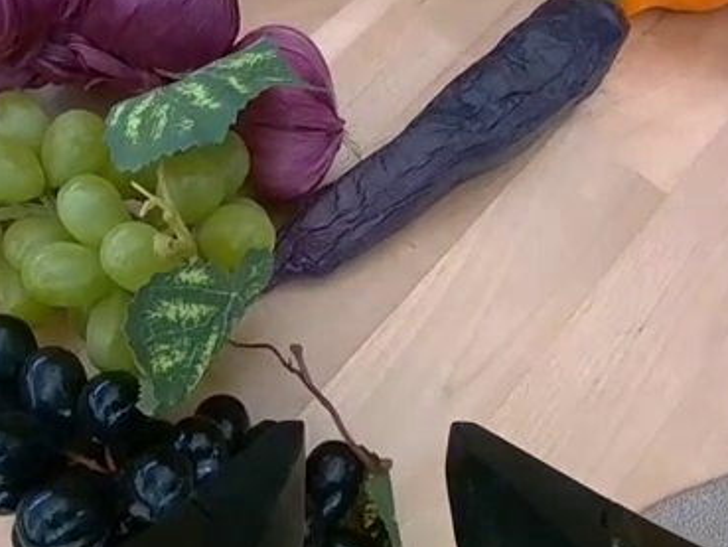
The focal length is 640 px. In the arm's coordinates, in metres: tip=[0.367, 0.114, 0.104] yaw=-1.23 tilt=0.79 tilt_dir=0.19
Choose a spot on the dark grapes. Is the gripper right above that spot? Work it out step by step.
Dark grapes: at (62, 463)
Spot straight below the gripper: (314, 527)
Gap right in the picture ~ -0.070 m
Gap up in the picture ~ 0.017 m
Picture right, in the arm's axes = (cos(yaw), sin(yaw)) = (cos(-1.23), sin(-1.23)) = (0.334, -0.942)
Picture up, in the arm's axes = (-sin(yaw), cos(yaw)) = (0.942, 0.334)
Move = gap right * picture right + gap up * picture up = -0.070 * (0.334, -0.942) + 0.017 * (0.942, 0.334) = (-0.007, 0.072) m
New position = tip + move = (0.367, 0.114) + (-0.007, 0.072) = (0.360, 0.186) m
Length of the move = sqrt((-0.007)**2 + 0.072**2) = 0.072 m
Lined up (within 0.02 m)? 0.072 >= 0.02, so no
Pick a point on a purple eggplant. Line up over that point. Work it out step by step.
Purple eggplant: at (468, 125)
Spot straight below the gripper: (314, 527)
Gap right in the picture ~ 0.055 m
Gap up in the picture ~ 0.140 m
Picture right, in the arm's axes = (cos(yaw), sin(yaw)) = (cos(-1.23), sin(-1.23)) = (0.334, -0.942)
Picture up, in the arm's axes = (-sin(yaw), cos(yaw)) = (0.942, 0.334)
Move = gap right * picture right + gap up * picture up = 0.055 * (0.334, -0.942) + 0.140 * (0.942, 0.334) = (0.150, -0.005) m
New position = tip + move = (0.367, 0.114) + (0.150, -0.005) = (0.517, 0.109) m
Length of the move = sqrt(0.150**2 + (-0.005)**2) = 0.150 m
Lined up already (within 0.02 m)? 0.150 >= 0.02, so no
